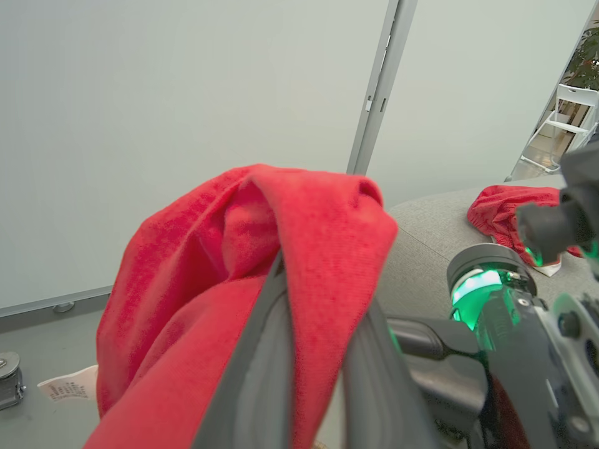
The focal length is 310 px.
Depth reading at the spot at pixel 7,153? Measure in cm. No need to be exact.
The picture puts the spot at pixel 7,153 at a depth of 43cm.
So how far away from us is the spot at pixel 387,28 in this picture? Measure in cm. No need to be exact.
Relative to the camera, the spot at pixel 387,28 sits at a depth of 65cm.
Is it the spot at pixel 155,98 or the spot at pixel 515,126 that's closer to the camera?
Of the two, the spot at pixel 155,98 and the spot at pixel 515,126, the one nearest the camera is the spot at pixel 155,98.
